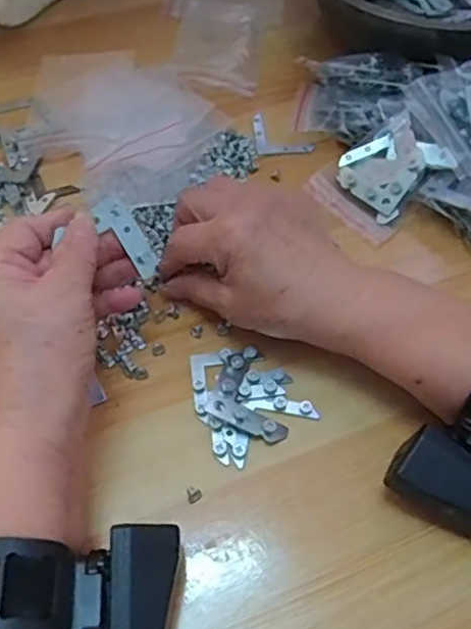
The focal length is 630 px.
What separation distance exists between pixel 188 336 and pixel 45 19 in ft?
1.10

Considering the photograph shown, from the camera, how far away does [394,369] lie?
31.2 centimetres

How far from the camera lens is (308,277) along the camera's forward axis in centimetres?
32.2

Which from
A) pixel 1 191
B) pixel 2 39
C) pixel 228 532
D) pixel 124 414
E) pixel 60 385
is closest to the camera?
pixel 60 385

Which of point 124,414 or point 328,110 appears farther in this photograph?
point 328,110

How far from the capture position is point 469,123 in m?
0.41

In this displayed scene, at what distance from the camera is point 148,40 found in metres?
0.51

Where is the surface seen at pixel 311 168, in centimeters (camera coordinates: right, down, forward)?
(5.4, -10.3, 45.0)

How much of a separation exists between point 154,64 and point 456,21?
0.26 metres

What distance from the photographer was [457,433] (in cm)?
29.9

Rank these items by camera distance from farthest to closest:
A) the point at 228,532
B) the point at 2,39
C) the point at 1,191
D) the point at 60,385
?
the point at 2,39, the point at 1,191, the point at 228,532, the point at 60,385

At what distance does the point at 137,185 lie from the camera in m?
0.43

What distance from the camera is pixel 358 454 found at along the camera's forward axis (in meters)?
0.33

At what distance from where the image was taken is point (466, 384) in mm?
297

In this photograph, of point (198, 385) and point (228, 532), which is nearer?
point (228, 532)

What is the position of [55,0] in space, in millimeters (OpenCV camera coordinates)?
(-156, -271, 555)

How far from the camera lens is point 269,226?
1.073ft

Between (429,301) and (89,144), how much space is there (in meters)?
0.26

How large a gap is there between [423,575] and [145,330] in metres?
0.20

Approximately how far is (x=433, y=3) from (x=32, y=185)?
0.38 metres

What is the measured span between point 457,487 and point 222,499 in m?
0.11

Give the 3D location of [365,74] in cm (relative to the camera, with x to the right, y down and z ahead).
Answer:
(9.4, -17.3, 46.1)
